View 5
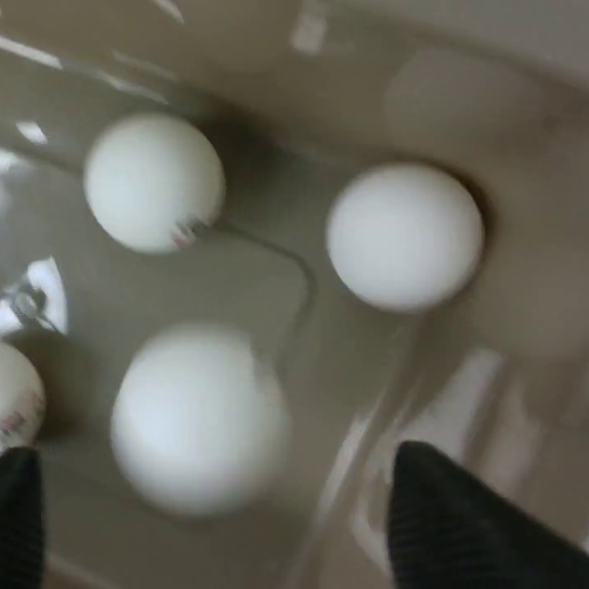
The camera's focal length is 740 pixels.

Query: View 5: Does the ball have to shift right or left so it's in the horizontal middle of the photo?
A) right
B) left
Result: A
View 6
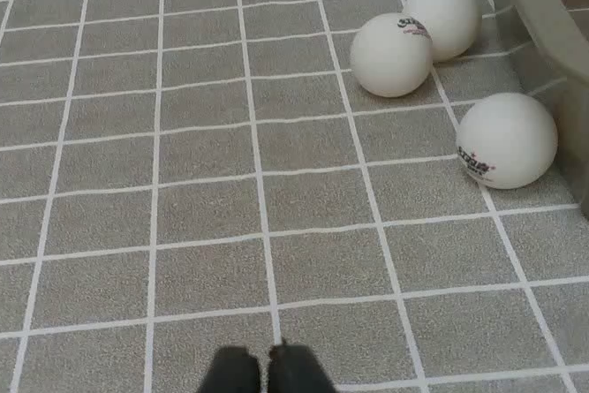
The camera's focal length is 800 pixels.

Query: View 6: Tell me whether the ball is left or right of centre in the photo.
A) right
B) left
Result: A
